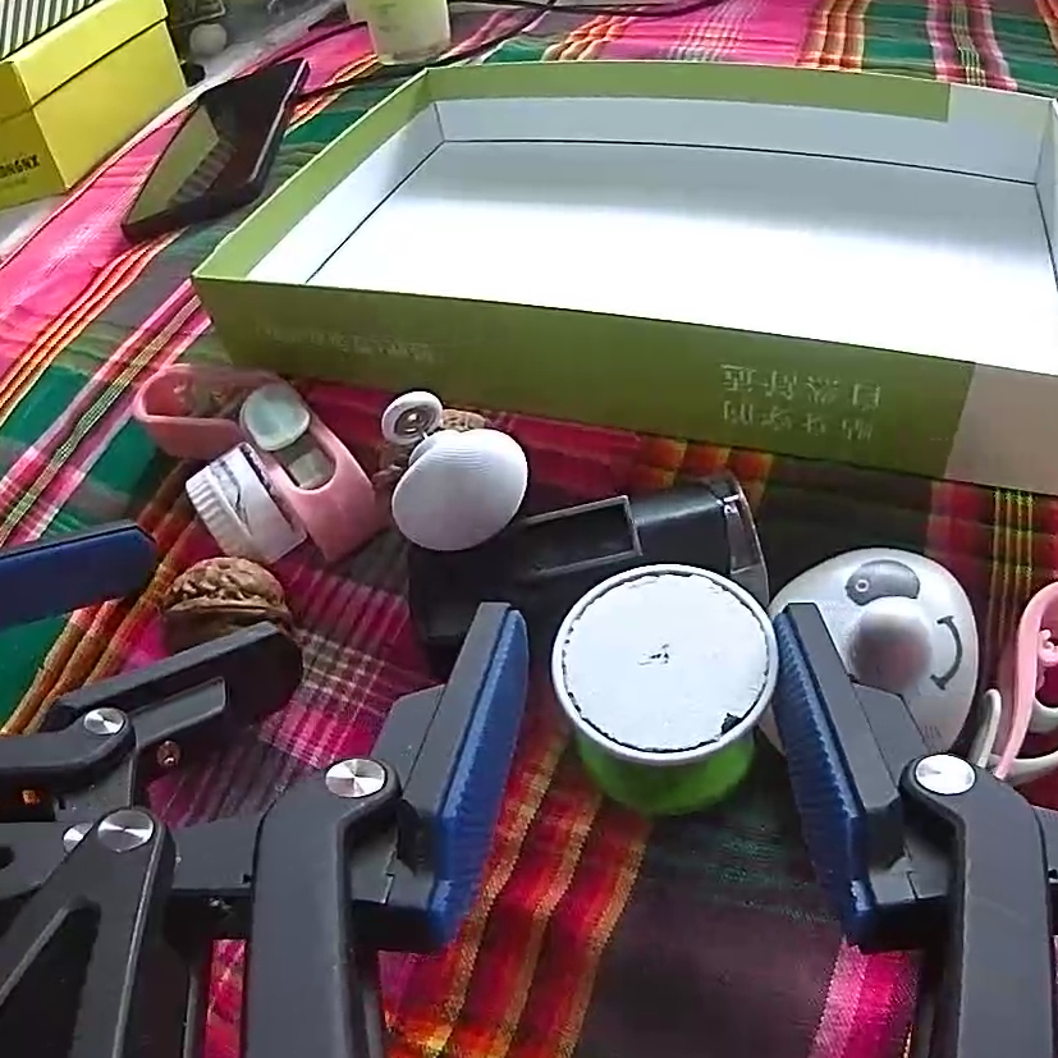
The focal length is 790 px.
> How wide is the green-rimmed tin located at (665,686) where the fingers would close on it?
3.3cm
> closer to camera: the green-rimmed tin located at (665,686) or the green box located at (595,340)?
The green-rimmed tin
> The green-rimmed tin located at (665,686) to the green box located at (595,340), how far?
8.2cm
